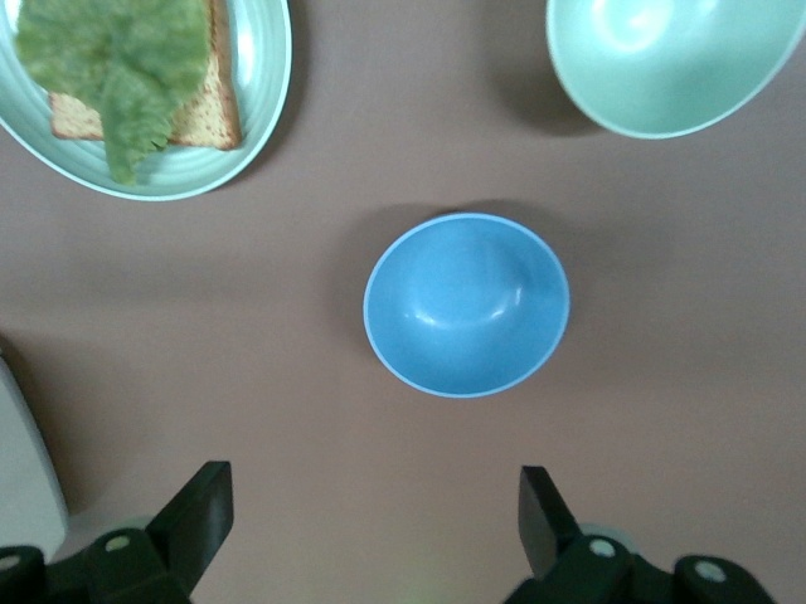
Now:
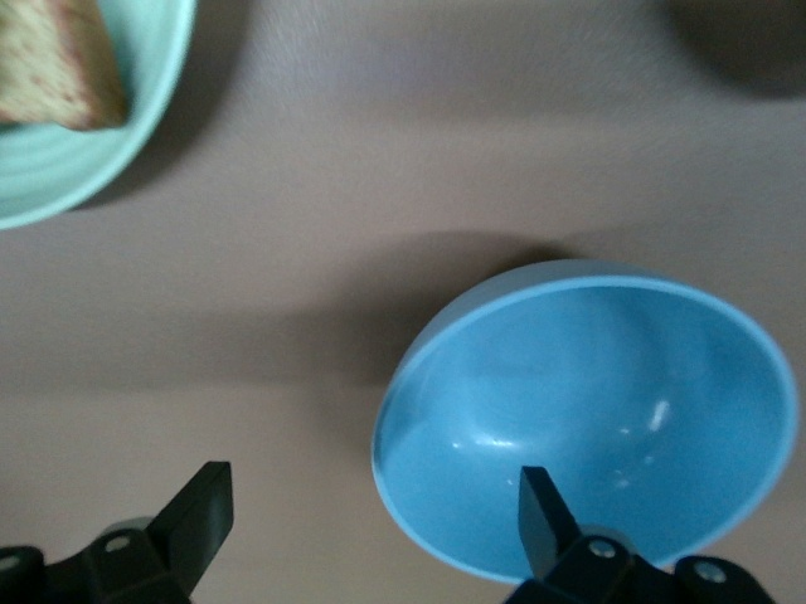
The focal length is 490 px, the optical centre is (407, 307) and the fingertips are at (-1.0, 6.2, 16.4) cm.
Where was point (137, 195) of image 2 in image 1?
[238, 186]
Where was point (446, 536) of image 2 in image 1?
[403, 366]
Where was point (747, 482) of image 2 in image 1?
[548, 338]
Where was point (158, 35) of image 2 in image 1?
[262, 107]
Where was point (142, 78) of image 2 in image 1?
[252, 125]
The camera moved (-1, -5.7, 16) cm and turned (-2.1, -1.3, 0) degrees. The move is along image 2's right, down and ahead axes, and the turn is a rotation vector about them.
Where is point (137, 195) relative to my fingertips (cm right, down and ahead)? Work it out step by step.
Same point in image 1: (238, 186)
Lens distortion: small
Without the rotation = (238, 186) rotated by (2.1, 1.3, 0) degrees = (249, 168)
Shift in x = 249 − 137 = 112 px
Pixels from centre = 249 − 407 = -158 px
Depth = (focal length × move right − pixels from centre × move ahead) / shift = (490 × (-1) − (-158) × 16) / 112 = (-490 − (-2528)) / 112 = 2038 / 112 = 18.2 cm
Right of the camera = (x − centre x) × depth / focal length = (137 − 407) × 18.2 / 490 = -10.0 cm
Down from the camera = (y − centre y) × depth / focal length = (195 − 307) × 18.2 / 490 = -4.2 cm
Offset = (right, down, depth) − fingertips = (-10.0, -4.2, 18.2) − (-1.0, 6.2, 16.4) = (-9.0, -10.4, 1.8) cm
Between the fingers? no
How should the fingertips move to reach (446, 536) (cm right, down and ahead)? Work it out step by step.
Same point in image 1: (403, 366)
Lens distortion: small
Without the rotation = (403, 366) rotated by (2.1, 1.3, 0) degrees = (414, 348)
Shift in y = 348 − 536 = -188 px
Pixels from centre = 348 − 307 = 41 px
Depth = (focal length × move down − pixels from centre × move ahead) / shift = (490 × (-5.7) − 41 × 16) / (-188) = (-2793 − 656) / (-188) = -3449 / (-188) = 18.3 cm
Right of the camera = (x − centre x) × depth / focal length = (446 − 407) × 18.3 / 490 = 1.5 cm
Down from the camera = (y − centre y) × depth / focal length = (536 − 307) × 18.3 / 490 = 8.6 cm
Offset = (right, down, depth) − fingertips = (1.5, 8.6, 18.3) − (-1.0, 6.2, 16.4) = (2.5, 2.4, 1.9) cm
Between the fingers? no
